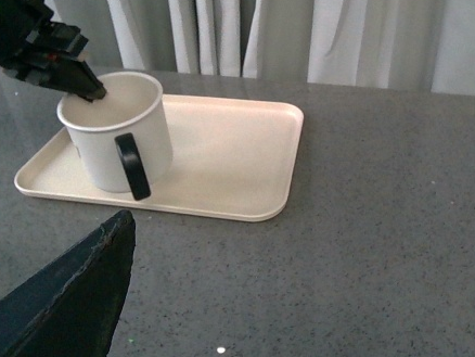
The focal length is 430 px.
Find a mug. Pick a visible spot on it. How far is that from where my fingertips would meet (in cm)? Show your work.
Where the fingertips would meet: pixel (312, 225), depth ≈ 10.0 cm
Mug: pixel (118, 132), depth ≈ 40.2 cm
Ahead = object depth − fingertip depth = 40.2 − 10.0 = 30.2 cm
Right of the fingertips ≈ -15.7 cm
Down from the fingertips ≈ -1.8 cm
Total distance = √(ahead² + right² + down²) = √(30.2² + (-15.7)² + (-1.8)²) = 34.1 cm
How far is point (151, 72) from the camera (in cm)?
72.7
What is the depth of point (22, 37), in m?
0.35
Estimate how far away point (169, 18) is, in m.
0.69
